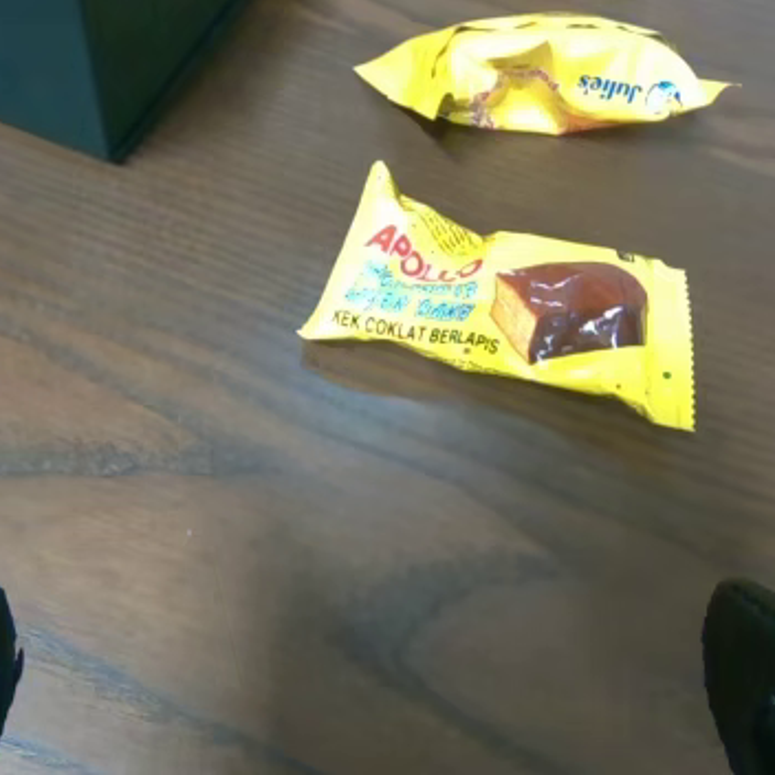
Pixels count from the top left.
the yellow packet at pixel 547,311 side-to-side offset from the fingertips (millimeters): right by 54
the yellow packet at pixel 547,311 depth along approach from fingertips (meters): 0.113
